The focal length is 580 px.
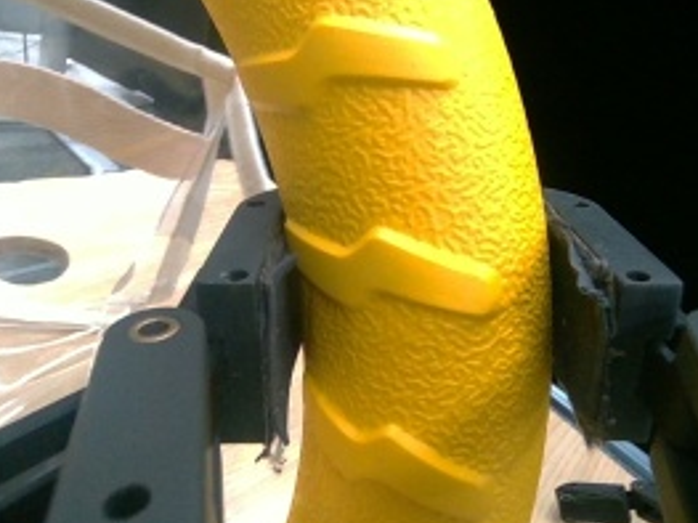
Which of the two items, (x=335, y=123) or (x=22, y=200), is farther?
(x=22, y=200)

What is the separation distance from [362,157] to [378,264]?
0.015m

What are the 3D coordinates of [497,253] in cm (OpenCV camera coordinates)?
(2.2, -0.1, 8.3)

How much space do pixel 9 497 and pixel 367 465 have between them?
0.046 m

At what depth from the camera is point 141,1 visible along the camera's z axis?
5.595 feet

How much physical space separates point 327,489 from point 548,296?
0.156 ft

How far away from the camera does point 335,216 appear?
0.280 ft

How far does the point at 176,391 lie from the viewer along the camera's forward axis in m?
0.066

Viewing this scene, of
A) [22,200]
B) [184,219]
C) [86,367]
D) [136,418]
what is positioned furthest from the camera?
[22,200]

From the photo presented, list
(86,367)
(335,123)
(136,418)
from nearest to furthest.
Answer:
1. (136,418)
2. (335,123)
3. (86,367)

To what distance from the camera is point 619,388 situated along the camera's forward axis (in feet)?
0.263

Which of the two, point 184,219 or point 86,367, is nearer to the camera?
point 184,219

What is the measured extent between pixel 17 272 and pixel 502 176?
35.6 cm

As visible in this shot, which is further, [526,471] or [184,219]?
[184,219]

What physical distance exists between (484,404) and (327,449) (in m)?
0.026

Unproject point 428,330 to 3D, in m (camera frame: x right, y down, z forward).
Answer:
(0.012, 0.010, 0.084)

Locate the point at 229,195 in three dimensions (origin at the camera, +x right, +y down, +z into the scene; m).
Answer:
(-0.107, -0.060, 0.523)

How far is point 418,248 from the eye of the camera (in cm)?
8.1

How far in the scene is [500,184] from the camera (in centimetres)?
8.4

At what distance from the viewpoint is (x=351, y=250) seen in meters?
0.084

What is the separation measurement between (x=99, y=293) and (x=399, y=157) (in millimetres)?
334

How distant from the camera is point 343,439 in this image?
90 mm

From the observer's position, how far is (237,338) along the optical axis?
8.2cm
